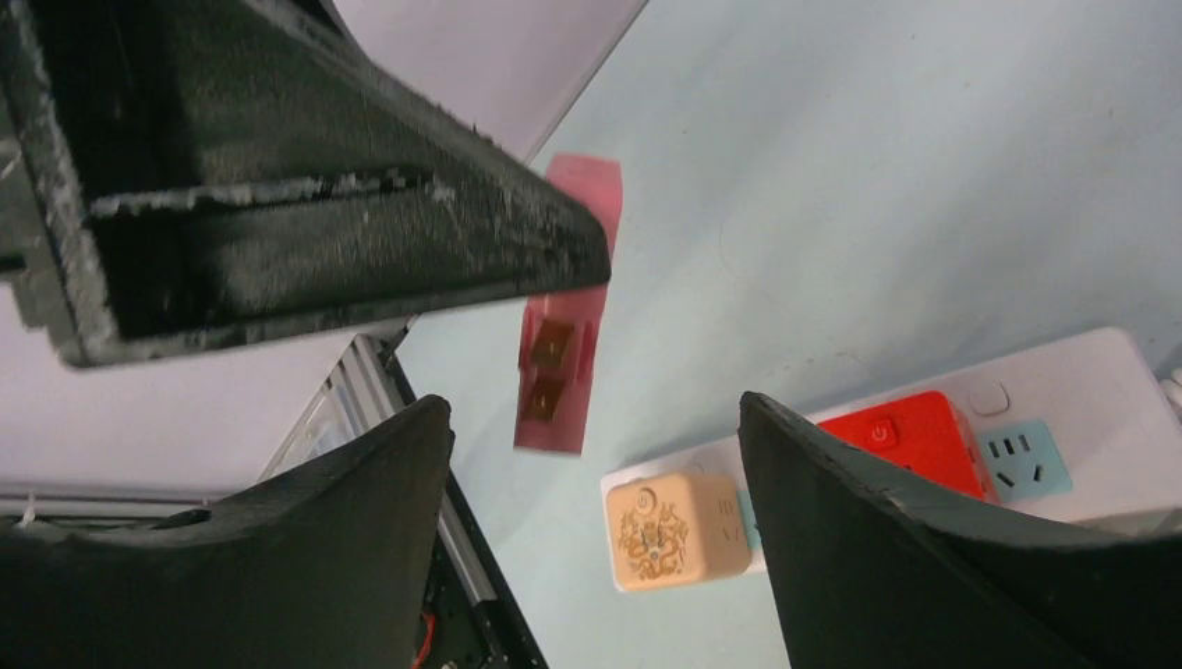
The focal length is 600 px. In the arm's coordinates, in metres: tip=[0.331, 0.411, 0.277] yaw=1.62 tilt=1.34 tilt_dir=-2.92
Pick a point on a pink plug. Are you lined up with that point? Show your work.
Pink plug: at (565, 322)
Spot straight below the gripper: (593, 405)
Offset right in the image ≈ 0.017 m (measured in the arm's xy plane; from this camera angle, the point appears left of the landing spot)
Offset up in the image ≈ 0.007 m
Image right, in the arm's axes = (cos(yaw), sin(yaw)) = (cos(1.62), sin(1.62)) = (-0.049, 0.999)
Image up, in the arm's axes = (-sin(yaw), cos(yaw)) = (-0.999, -0.049)
Move = offset right × image right + offset up × image up = 0.017 × (-0.049, 0.999) + 0.007 × (-0.999, -0.049) = (-0.008, 0.017) m
New position = tip + move = (0.331, 0.411) + (-0.008, 0.017) = (0.323, 0.428) m
Length of the move = √((-0.008)² + 0.017²) = 0.019 m
Lined up (within 0.02 m)? 0.019 < 0.02, so yes
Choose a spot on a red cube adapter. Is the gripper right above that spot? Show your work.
Red cube adapter: at (906, 432)
Spot straight below the gripper: (593, 405)
Offset right in the image ≈ 0.041 m
Offset up in the image ≈ 0.020 m (measured in the arm's xy plane; from this camera angle, the point appears below the landing spot)
Image right, in the arm's axes = (cos(yaw), sin(yaw)) = (cos(1.62), sin(1.62)) = (-0.049, 0.999)
Image up, in the arm's axes = (-sin(yaw), cos(yaw)) = (-0.999, -0.049)
Move = offset right × image right + offset up × image up = 0.041 × (-0.049, 0.999) + 0.020 × (-0.999, -0.049) = (-0.022, 0.040) m
New position = tip + move = (0.331, 0.411) + (-0.022, 0.040) = (0.309, 0.451) m
Length of the move = √((-0.022)² + 0.040²) = 0.046 m
Lined up (within 0.02 m)? 0.046 ≥ 0.02, so no
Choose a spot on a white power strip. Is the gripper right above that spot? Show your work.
White power strip: at (1087, 383)
Spot straight below the gripper: (593, 405)
Offset right in the image ≈ 0.110 m
Offset up in the image ≈ 0.043 m
Image right, in the arm's axes = (cos(yaw), sin(yaw)) = (cos(1.62), sin(1.62)) = (-0.049, 0.999)
Image up, in the arm's axes = (-sin(yaw), cos(yaw)) = (-0.999, -0.049)
Move = offset right × image right + offset up × image up = 0.110 × (-0.049, 0.999) + 0.043 × (-0.999, -0.049) = (-0.048, 0.108) m
New position = tip + move = (0.331, 0.411) + (-0.048, 0.108) = (0.283, 0.519) m
Length of the move = √((-0.048)² + 0.108²) = 0.118 m
Lined up (within 0.02 m)? 0.118 ≥ 0.02, so no
